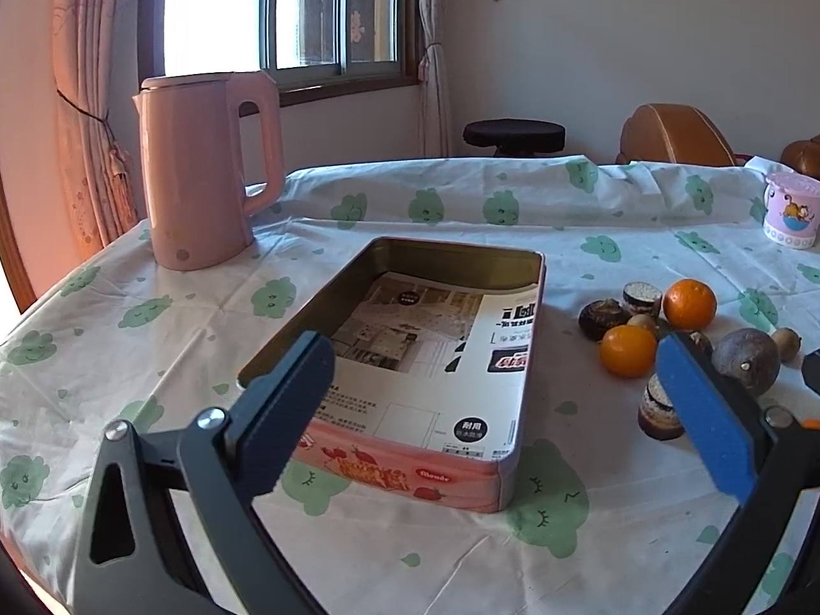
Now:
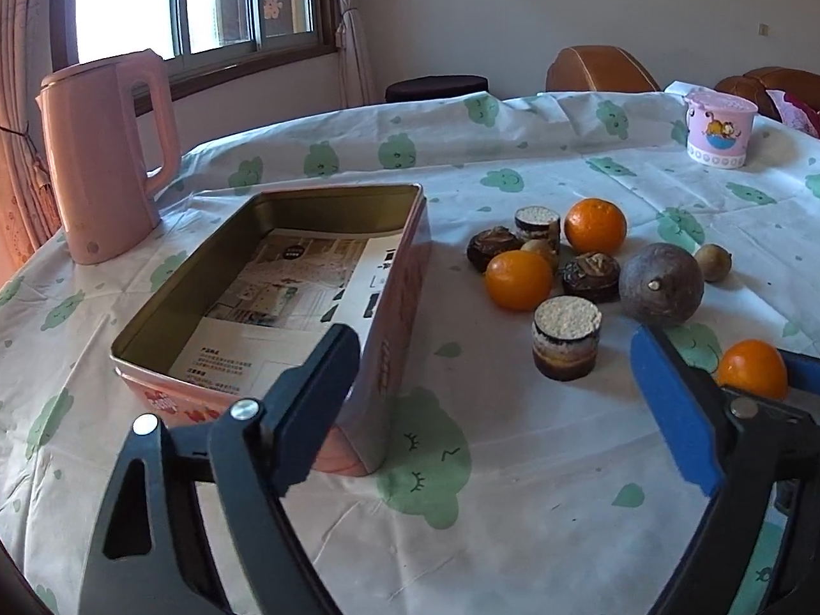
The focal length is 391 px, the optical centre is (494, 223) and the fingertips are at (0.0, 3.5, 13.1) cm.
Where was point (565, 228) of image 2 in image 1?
[664, 304]
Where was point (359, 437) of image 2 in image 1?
[506, 481]
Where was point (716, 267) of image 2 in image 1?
[788, 348]
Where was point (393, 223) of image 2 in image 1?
[507, 283]
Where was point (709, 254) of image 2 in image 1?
[783, 336]
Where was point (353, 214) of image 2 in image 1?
[468, 269]
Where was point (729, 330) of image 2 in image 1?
[795, 406]
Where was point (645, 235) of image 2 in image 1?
[729, 314]
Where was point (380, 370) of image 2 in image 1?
[526, 425]
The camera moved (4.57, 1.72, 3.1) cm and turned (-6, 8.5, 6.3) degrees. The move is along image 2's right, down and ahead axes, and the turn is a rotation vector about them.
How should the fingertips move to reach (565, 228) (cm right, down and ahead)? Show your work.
In image 1: (664, 304)
Lens distortion: too large to triangulate
Depth ≈ 27.7 cm
Right of the camera = (x − centre x) × depth ÷ focal length = (565 − 494) × 27.7 ÷ 391 = 5.0 cm
Down from the camera = (y − centre y) × depth ÷ focal length = (228 − 223) × 27.7 ÷ 391 = 0.4 cm
From the fingertips = (right, down, depth) − fingertips = (5.0, 0.4, 27.7) − (0.0, 3.5, 13.1) = (5.0, -3.1, 14.6) cm
Between the fingers? no
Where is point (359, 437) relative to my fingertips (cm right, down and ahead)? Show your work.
In image 1: (506, 481)
Lens distortion: too large to triangulate
Depth ≈ 12.5 cm
Right of the camera ≈ -5.1 cm
Down from the camera ≈ 8.0 cm
From the fingertips = (right, down, depth) − fingertips = (-5.1, 8.0, 12.5) − (0.0, 3.5, 13.1) = (-5.1, 4.5, -0.6) cm
Between the fingers? no
